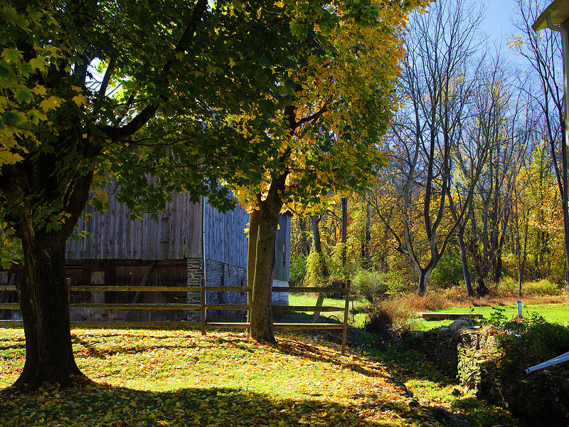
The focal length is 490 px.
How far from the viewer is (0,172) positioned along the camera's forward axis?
7003 millimetres

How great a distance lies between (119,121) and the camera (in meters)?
7.73

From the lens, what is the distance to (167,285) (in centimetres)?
1791

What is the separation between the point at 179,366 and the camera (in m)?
9.80

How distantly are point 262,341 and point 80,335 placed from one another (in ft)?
15.1

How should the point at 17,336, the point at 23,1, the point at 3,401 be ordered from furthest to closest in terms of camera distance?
the point at 17,336 → the point at 3,401 → the point at 23,1

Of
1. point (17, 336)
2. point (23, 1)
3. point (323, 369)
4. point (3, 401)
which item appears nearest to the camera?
point (23, 1)

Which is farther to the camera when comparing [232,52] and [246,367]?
[246,367]

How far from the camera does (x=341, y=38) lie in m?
10.3

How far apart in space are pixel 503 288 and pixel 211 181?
23.9m

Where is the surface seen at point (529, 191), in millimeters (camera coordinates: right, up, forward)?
(18238, 1668, 36212)

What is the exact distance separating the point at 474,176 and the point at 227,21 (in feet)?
73.4

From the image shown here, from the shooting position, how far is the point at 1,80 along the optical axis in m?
3.83

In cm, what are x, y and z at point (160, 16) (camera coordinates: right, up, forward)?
(-189, 301, 740)

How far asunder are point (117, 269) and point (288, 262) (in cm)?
1492

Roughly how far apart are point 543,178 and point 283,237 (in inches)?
779

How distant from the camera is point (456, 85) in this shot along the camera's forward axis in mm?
24996

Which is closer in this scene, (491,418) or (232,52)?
(232,52)

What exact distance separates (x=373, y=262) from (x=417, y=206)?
5522 mm

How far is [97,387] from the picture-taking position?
7.47 m

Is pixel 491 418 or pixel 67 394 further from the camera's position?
pixel 491 418

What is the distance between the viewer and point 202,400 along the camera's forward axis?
23.8 ft

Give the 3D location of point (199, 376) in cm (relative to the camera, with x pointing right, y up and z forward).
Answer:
(-160, -307, 916)
